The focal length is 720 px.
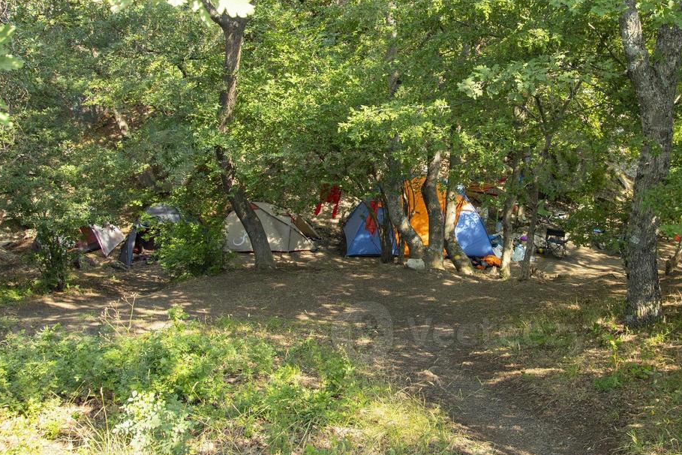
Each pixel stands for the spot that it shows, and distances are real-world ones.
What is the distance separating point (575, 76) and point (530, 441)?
4.37m

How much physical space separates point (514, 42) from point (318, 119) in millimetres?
4271

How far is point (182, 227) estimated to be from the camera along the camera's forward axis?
15.4 meters

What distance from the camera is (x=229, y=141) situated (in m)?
13.0

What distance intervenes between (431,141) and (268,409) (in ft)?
21.8

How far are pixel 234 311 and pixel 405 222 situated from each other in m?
5.34

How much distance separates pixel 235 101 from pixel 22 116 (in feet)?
12.0

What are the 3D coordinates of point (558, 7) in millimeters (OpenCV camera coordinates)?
(2473, -2505, 7856)

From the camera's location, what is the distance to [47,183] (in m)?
13.2

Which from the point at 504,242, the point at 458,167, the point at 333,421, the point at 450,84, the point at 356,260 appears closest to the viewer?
the point at 333,421

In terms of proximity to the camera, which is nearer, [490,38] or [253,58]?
[490,38]

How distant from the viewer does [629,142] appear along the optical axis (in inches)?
341

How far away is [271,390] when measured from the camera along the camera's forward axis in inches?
241

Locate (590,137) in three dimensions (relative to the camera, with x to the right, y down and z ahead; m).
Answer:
(3.39, -1.22, 9.41)

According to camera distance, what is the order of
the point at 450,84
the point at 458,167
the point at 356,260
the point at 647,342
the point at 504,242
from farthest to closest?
1. the point at 356,260
2. the point at 504,242
3. the point at 458,167
4. the point at 450,84
5. the point at 647,342

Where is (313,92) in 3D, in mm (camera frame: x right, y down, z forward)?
(-479, -2387, 12715)

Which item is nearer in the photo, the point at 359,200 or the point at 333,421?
the point at 333,421

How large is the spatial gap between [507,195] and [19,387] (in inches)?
321

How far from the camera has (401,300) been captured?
12.2 m

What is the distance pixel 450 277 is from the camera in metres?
14.3

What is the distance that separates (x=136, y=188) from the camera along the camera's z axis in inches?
576

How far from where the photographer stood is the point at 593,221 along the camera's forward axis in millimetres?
9894

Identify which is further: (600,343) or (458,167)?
(458,167)
